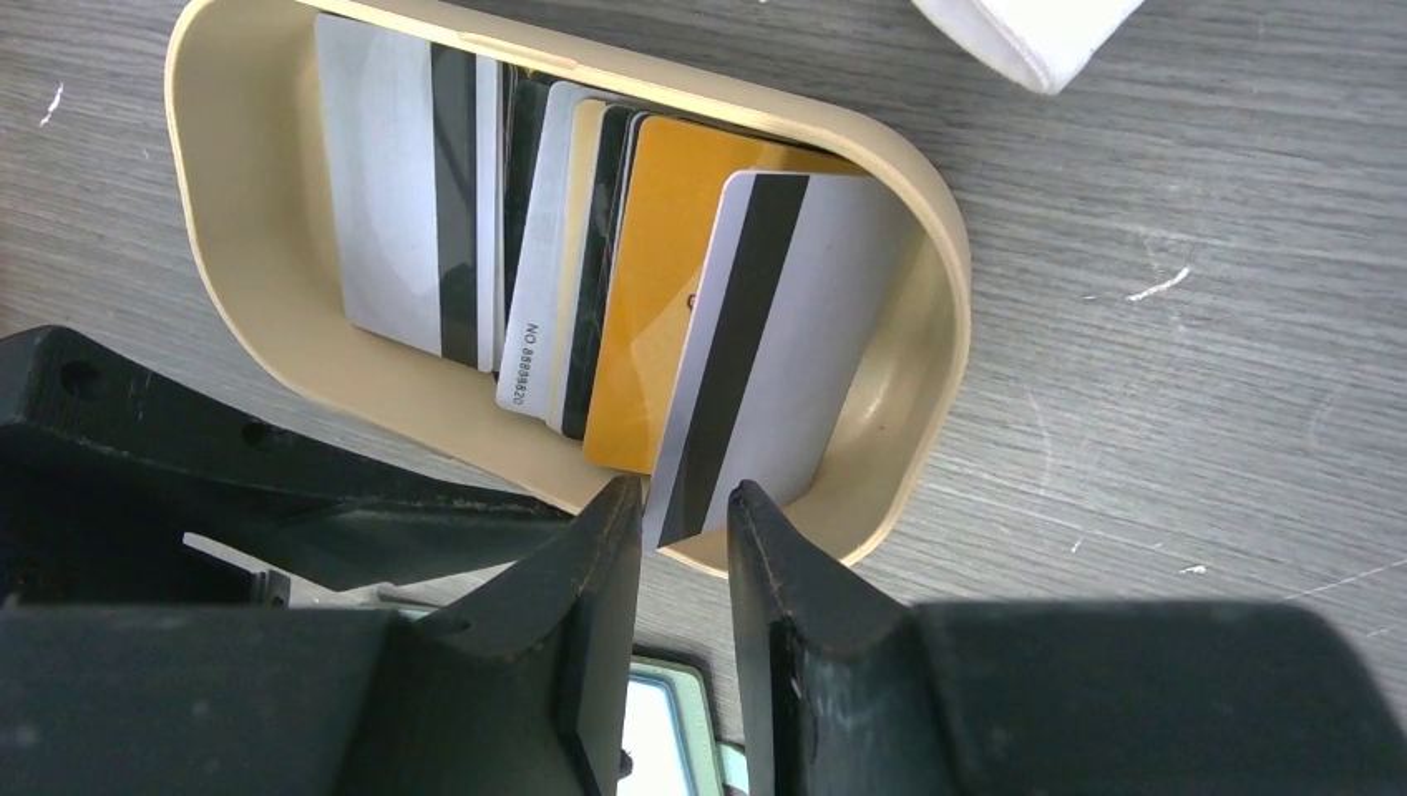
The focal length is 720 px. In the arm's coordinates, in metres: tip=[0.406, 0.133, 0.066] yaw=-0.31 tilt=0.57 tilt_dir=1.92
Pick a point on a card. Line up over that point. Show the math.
Card: at (818, 231)
Where the gripper would land: (712, 451)
Error right in the image ≈ 0.020 m
Error up in the image ≈ 0.050 m
Image right, in the arm's axes = (cos(yaw), sin(yaw)) = (cos(-0.31), sin(-0.31)) = (0.952, -0.305)
Image up, in the arm's axes = (-sin(yaw), cos(yaw)) = (0.305, 0.952)
Move = error right * image right + error up * image up = 0.020 * (0.952, -0.305) + 0.050 * (0.305, 0.952) = (0.034, 0.042) m
New position = tip + move = (0.406, 0.133) + (0.034, 0.042) = (0.440, 0.175) m
Length of the move = sqrt(0.034^2 + 0.042^2) = 0.054 m
Lined up before moving (within 0.02 m)? 0.054 >= 0.02, so no
